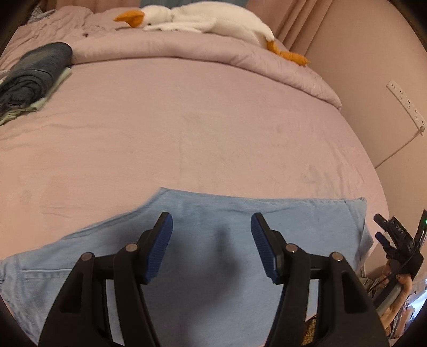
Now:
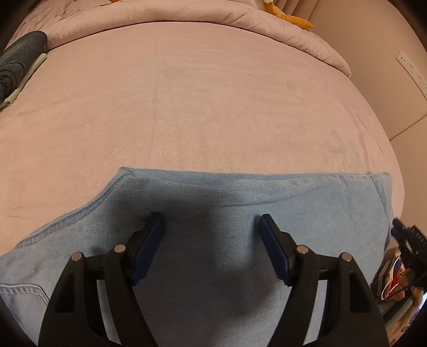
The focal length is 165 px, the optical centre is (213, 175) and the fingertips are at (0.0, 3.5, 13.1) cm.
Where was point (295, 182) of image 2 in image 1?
[274, 203]
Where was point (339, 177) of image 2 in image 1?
[310, 202]
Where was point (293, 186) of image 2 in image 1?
[273, 205]
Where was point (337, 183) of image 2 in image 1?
[307, 206]
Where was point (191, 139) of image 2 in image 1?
[206, 173]
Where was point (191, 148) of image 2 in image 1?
[206, 179]
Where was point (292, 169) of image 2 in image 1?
[273, 196]
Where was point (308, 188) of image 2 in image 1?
[283, 207]
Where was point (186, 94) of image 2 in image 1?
[201, 138]
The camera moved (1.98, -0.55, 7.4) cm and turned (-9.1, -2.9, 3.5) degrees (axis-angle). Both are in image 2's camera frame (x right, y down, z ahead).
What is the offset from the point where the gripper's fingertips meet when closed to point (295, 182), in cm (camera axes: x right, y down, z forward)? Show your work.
Same point in image 1: (274, 203)
Lens distortion: too large to triangulate
Depth ~ 13.9 cm
Right of the camera ~ 7.6 cm
Down from the camera ~ 0.7 cm
From the fingertips = (right, down, depth) - fingertips = (7.6, 0.7, 13.9) - (0.0, 3.5, 13.1) = (7.6, -2.8, 0.8) cm
Between the fingers? no
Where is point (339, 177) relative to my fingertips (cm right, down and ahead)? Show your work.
Same point in image 1: (310, 202)
Lens distortion: too large to triangulate
Depth ~ 16.2 cm
Right of the camera ~ 15.9 cm
Down from the camera ~ 0.3 cm
From the fingertips = (right, down, depth) - fingertips = (15.9, 0.3, 16.2) - (0.0, 3.5, 13.1) = (15.9, -3.2, 3.1) cm
Between the fingers? no
